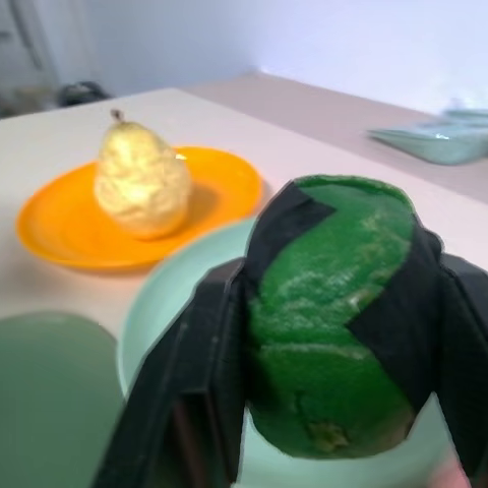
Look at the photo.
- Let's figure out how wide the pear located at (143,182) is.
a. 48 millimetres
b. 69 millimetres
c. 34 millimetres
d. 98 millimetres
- b
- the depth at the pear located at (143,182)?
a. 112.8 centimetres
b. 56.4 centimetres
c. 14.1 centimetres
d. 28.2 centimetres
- d
